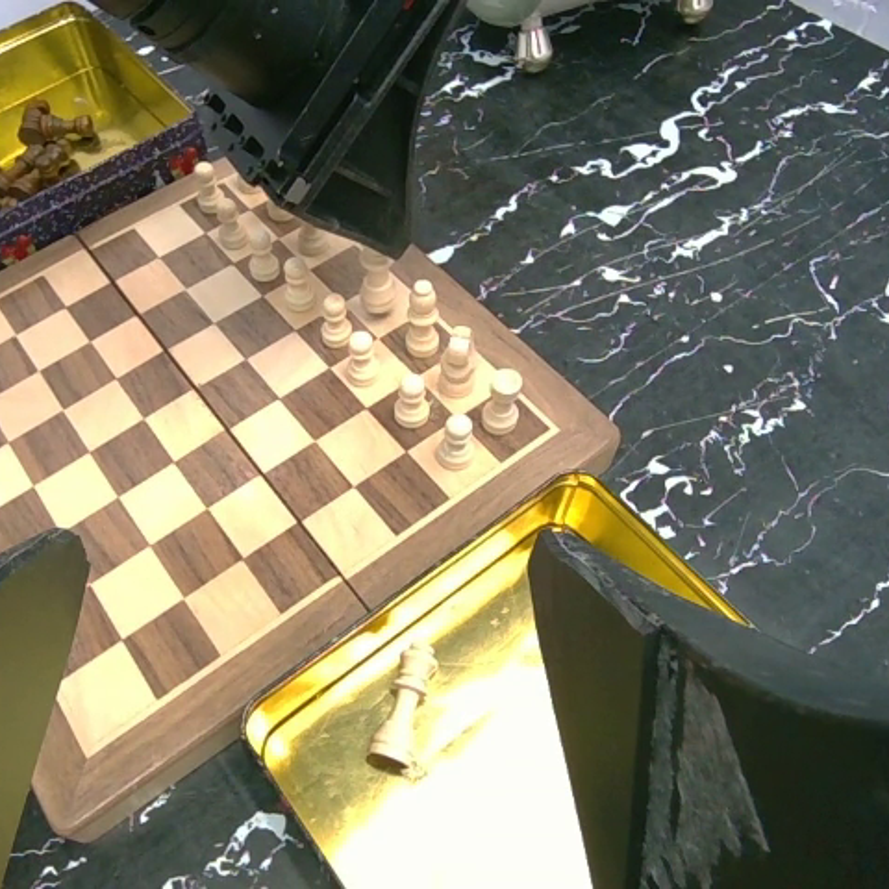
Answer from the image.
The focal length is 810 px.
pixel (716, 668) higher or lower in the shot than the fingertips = lower
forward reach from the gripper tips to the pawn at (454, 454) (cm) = 14
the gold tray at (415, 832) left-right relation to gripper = right
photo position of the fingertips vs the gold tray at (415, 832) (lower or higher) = higher
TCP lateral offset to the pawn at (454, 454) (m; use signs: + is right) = 0.06
